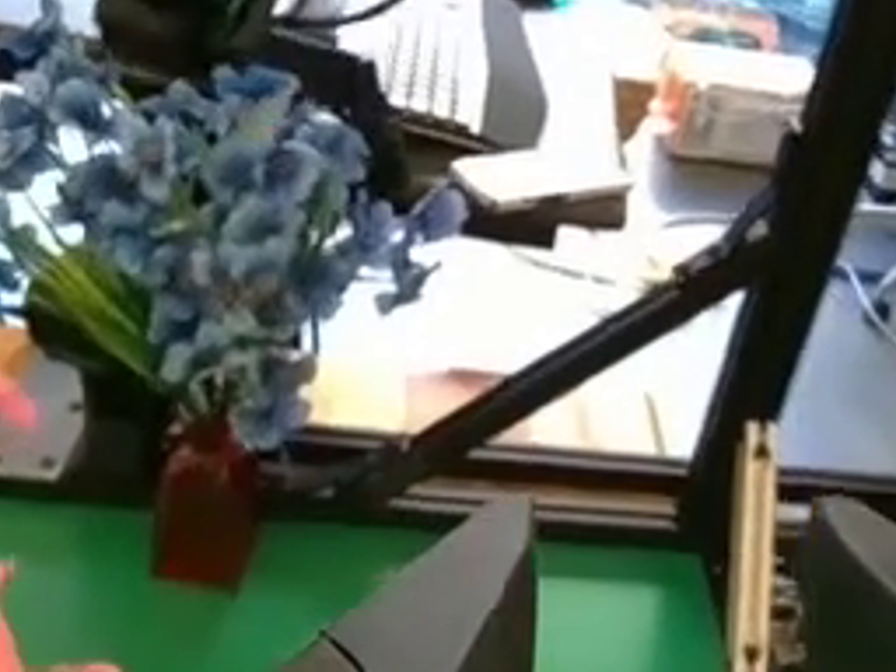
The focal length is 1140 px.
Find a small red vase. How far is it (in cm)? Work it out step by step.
Location: (204, 484)
Opposite edges: (155, 504), (256, 509)
Apparent size = √((256 - 155)² + (509 - 504)²) = 101 px
Actual size ≈ 5.5 cm
Distance = focal length · actual size / apparent size = 1140 · 5.5 / 101 = 62.1 cm
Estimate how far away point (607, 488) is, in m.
0.77
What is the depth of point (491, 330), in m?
0.90
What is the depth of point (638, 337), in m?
0.65
